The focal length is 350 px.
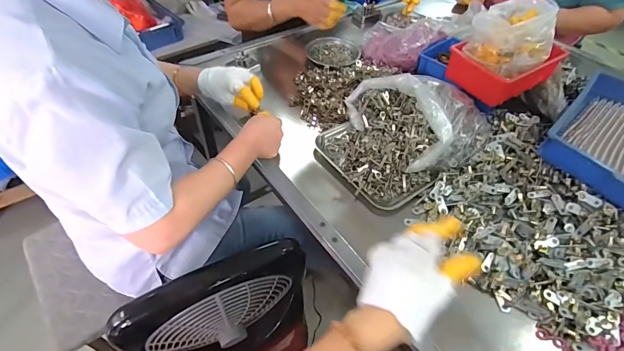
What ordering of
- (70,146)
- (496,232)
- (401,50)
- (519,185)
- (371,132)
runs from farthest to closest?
(401,50) > (371,132) > (519,185) > (496,232) > (70,146)

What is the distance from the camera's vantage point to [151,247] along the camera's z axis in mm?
452

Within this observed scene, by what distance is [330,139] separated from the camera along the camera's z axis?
26.13 inches

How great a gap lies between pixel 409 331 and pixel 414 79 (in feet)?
1.427

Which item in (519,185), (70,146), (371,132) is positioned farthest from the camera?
(371,132)

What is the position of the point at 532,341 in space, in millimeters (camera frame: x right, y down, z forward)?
(274, 206, 438)

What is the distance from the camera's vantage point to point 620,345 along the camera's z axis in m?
0.409

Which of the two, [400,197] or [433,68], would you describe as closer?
[400,197]

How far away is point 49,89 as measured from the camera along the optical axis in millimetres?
332

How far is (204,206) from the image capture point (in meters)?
0.477

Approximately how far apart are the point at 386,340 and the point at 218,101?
1.698 feet

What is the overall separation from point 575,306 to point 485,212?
0.531 feet

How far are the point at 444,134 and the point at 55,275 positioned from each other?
802 mm

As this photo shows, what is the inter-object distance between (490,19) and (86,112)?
2.074 feet

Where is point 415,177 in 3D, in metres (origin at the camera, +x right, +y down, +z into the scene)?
(0.175, 0.003, 0.594)

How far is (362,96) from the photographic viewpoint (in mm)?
710

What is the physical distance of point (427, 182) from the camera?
59.2cm

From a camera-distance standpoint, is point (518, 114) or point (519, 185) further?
point (518, 114)

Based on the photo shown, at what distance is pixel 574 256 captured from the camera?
487 mm

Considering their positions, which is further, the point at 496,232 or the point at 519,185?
the point at 519,185

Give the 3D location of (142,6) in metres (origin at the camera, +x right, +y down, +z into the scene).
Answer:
(-0.736, -0.736, 1.531)

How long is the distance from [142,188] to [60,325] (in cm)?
47.1

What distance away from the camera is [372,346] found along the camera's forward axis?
0.317m
